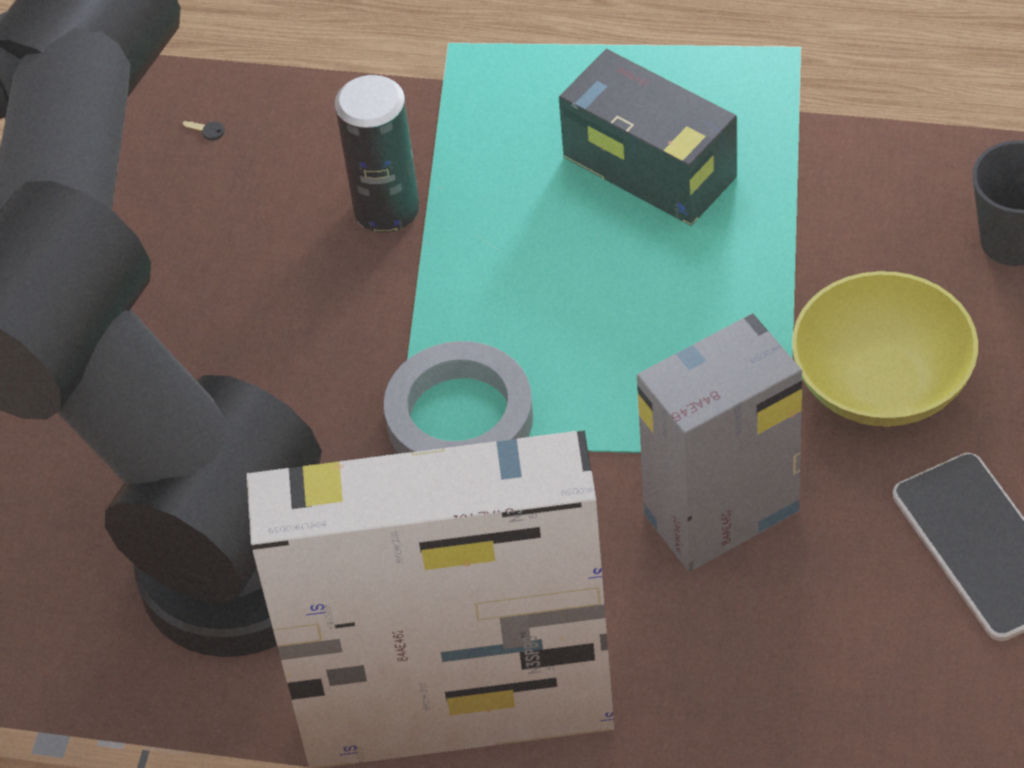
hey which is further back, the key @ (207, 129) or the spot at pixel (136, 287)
the key @ (207, 129)
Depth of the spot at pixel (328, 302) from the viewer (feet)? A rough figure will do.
7 feet
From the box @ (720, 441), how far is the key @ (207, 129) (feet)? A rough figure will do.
2 feet
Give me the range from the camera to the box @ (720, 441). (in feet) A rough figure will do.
6 feet
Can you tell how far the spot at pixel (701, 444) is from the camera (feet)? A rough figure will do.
6 feet
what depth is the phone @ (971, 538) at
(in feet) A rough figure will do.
7 feet
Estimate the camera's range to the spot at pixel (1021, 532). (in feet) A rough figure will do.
7 feet
